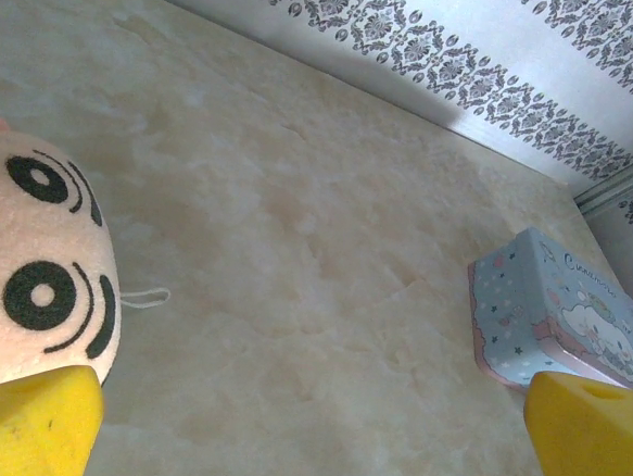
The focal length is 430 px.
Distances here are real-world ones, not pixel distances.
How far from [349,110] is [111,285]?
36.8 cm

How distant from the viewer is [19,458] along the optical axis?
0.228 feet

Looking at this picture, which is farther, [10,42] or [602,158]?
[602,158]

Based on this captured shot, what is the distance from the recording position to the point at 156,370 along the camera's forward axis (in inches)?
8.89

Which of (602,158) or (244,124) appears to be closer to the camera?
(244,124)

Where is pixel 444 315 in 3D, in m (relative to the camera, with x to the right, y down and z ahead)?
(0.115, 0.070, 0.387)

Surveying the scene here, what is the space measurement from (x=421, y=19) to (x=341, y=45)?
91mm

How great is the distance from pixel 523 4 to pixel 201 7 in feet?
1.136

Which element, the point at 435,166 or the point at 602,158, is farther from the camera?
the point at 602,158

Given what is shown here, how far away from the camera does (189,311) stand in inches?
9.95

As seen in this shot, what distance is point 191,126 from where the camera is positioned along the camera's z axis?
32.9cm

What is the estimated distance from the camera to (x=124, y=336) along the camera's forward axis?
0.225 meters

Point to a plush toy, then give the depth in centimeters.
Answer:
[35, 286], 13.4 centimeters

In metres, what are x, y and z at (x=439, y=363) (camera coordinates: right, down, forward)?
(0.101, 0.103, 0.351)

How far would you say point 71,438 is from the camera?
0.275 feet

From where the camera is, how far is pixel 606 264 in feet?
2.258

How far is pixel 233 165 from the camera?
1.094ft

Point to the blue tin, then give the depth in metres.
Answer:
(561, 318), 0.347 metres

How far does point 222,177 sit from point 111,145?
0.079 m
